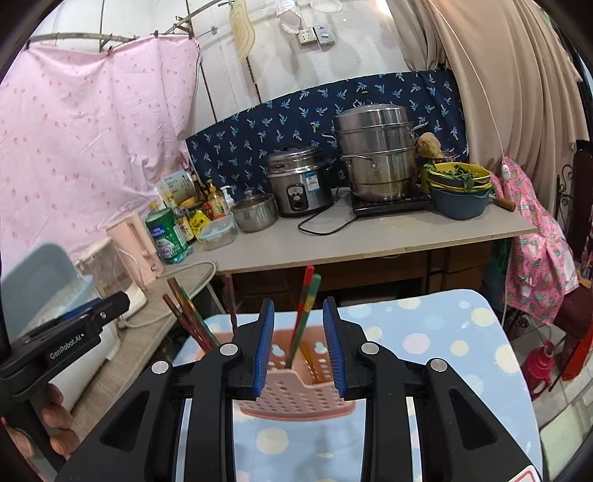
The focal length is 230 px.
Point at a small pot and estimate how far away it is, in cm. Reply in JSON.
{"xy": [256, 213], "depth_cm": 87.5}
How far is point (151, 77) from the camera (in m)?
0.71
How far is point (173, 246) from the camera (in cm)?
81.8
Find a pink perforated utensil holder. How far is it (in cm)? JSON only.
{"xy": [293, 395], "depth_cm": 24.0}
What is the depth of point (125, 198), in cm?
73.3
